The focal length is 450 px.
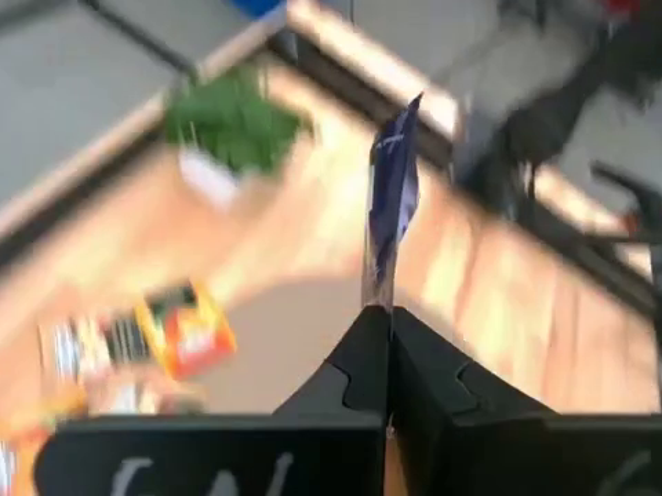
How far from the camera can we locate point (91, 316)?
0.38 meters

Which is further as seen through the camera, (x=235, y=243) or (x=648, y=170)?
(x=648, y=170)

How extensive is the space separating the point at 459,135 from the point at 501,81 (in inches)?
95.21

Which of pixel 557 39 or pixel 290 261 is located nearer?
pixel 290 261

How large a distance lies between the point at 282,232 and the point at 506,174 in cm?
33.7

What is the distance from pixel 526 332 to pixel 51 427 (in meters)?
0.51

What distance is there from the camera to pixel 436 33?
2.73m

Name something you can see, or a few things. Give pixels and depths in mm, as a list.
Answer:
- blue tea packet [392, 193]: 106 mm

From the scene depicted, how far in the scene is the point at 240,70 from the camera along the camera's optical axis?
1.948 feet

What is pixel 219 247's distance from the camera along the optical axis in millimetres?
457

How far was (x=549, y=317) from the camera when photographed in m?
0.59

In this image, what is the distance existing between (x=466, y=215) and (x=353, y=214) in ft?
0.61

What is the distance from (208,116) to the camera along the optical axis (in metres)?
0.37

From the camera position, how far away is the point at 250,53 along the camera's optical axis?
2.003ft

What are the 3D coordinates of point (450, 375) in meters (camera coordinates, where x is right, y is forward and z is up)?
(0.019, 0.070, -0.020)

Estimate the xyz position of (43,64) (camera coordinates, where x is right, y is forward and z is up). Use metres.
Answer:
(-0.954, 1.506, 0.612)

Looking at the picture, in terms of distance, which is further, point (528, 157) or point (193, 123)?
point (528, 157)

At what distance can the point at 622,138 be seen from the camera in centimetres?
302.4
